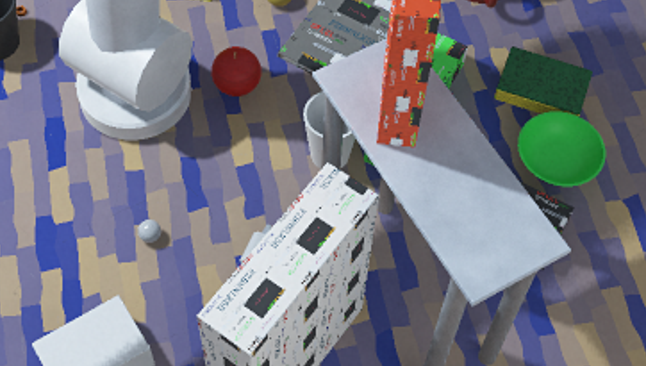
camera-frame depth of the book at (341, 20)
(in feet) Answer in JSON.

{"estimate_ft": 5}

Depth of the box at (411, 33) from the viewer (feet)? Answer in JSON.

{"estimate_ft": 3}

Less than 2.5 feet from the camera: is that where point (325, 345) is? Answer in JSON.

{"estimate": false}

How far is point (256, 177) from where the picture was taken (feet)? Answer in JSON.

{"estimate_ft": 4}

